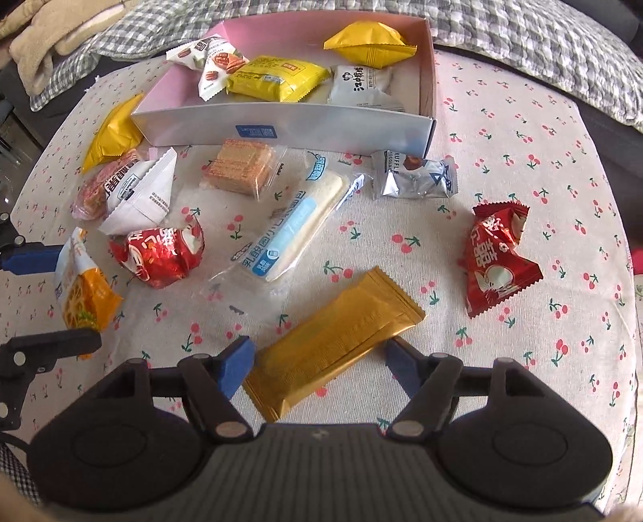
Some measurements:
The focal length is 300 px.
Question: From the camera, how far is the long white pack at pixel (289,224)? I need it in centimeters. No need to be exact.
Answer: 16 cm

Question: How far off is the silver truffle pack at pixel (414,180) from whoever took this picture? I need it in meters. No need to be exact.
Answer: 0.18 m

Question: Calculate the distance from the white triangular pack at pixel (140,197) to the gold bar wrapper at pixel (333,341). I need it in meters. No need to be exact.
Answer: 0.16 m

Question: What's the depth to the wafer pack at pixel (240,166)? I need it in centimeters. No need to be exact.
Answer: 19 cm

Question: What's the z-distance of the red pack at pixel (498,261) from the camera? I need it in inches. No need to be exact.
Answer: 6 in

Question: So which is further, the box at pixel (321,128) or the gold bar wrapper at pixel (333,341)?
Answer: the box

